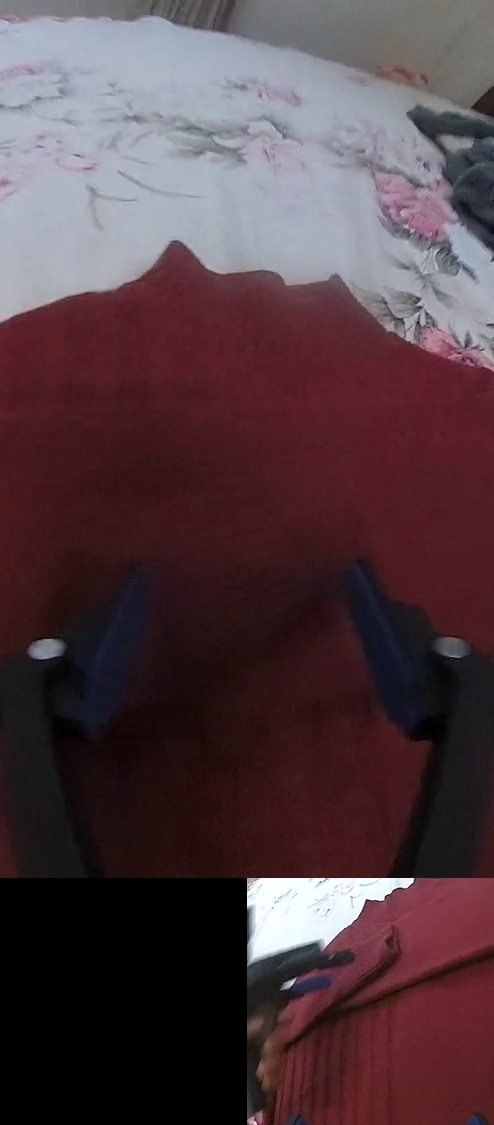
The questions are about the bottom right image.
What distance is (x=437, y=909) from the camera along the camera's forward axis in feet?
1.250

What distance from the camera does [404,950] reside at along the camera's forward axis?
377mm

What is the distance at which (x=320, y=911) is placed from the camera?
702 millimetres

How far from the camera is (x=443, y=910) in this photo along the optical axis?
371 mm

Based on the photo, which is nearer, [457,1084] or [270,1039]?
[457,1084]

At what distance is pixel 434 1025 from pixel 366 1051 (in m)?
0.087

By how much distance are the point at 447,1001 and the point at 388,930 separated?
16.9 centimetres

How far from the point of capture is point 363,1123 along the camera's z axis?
279 mm

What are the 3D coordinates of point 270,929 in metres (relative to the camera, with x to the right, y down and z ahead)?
(-0.316, -0.238, 0.876)

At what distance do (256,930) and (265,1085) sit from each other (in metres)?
0.840

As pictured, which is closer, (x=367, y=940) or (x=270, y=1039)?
(x=270, y=1039)

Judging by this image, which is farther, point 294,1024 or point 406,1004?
point 294,1024

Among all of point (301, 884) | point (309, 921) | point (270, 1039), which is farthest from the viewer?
point (301, 884)

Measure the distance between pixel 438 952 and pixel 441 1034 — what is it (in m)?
0.107

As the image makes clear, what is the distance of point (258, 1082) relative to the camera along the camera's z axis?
0.258 m

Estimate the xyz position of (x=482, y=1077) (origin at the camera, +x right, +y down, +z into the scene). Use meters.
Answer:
(0.095, 0.063, 0.227)

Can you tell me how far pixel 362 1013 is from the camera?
1.204 ft

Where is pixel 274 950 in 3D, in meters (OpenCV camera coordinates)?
(-0.258, -0.145, 0.753)

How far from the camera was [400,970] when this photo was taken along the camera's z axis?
14.08 inches

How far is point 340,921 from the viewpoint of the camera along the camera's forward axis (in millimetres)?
594

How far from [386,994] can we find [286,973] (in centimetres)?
13.2

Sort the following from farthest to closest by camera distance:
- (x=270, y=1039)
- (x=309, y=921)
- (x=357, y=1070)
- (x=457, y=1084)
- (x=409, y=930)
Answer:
(x=309, y=921) → (x=409, y=930) → (x=357, y=1070) → (x=270, y=1039) → (x=457, y=1084)

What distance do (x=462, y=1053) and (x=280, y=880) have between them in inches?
44.25
